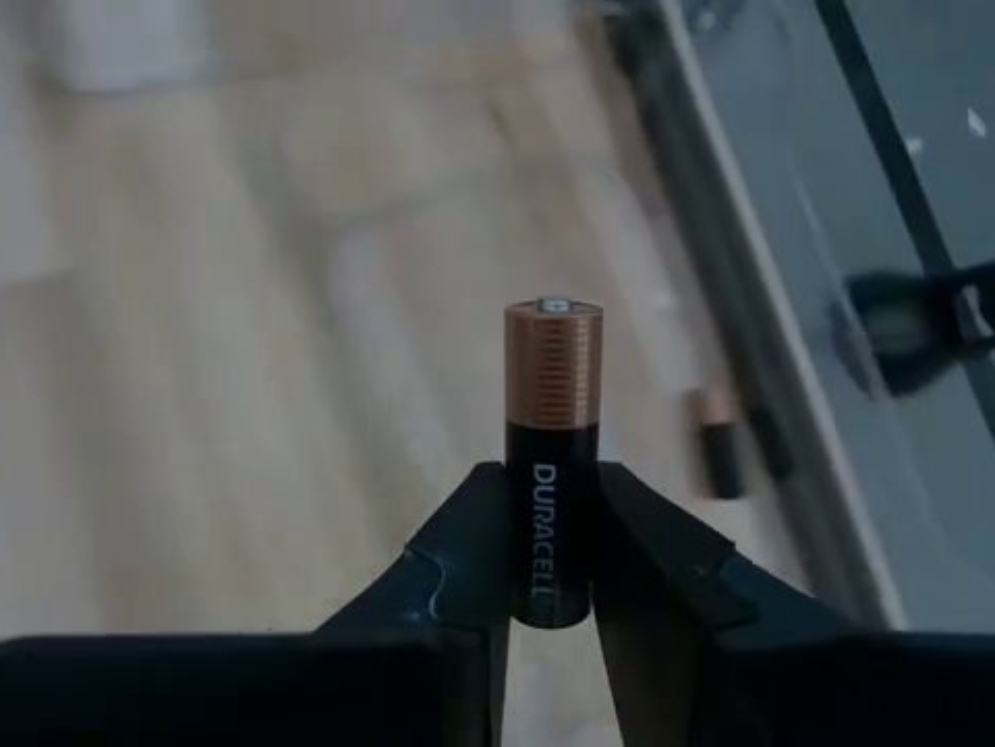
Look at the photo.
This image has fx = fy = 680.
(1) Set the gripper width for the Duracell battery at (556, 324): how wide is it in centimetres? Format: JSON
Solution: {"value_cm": 1.3}
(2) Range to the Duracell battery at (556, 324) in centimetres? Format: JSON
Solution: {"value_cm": 9.2}
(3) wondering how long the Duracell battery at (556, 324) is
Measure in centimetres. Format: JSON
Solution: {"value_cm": 4.6}
